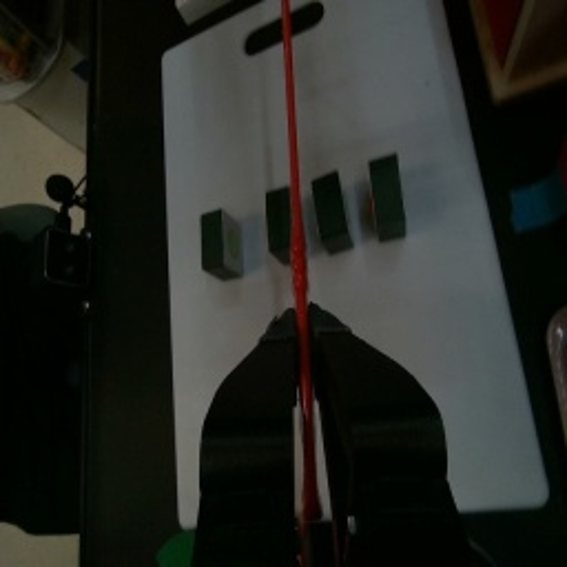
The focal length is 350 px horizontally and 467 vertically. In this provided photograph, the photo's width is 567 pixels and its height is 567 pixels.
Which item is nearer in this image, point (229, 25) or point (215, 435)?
point (215, 435)

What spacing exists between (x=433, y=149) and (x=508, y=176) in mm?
56

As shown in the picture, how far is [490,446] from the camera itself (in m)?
0.234

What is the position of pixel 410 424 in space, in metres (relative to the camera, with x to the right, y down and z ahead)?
(0.026, 0.022, 0.072)

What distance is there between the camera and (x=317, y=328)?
11.3 cm

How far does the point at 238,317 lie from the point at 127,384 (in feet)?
0.428

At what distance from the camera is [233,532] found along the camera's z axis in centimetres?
6.6

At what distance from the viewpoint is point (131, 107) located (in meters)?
0.404

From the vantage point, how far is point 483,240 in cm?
25.5

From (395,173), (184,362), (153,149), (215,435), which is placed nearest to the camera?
(215,435)

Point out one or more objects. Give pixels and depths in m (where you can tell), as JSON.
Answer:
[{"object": "knife", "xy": [295, 200]}, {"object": "board", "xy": [441, 333], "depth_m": 0.255}]

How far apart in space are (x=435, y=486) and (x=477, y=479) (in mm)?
202

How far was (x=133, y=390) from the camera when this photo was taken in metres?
0.341

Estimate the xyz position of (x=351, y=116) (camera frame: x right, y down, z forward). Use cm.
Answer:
(5.8, -11.1, 30.7)

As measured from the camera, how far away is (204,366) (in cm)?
31.8

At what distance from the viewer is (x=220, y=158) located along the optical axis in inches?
13.71

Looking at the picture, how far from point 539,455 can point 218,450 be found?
0.798ft

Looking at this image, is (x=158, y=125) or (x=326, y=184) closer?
(x=326, y=184)
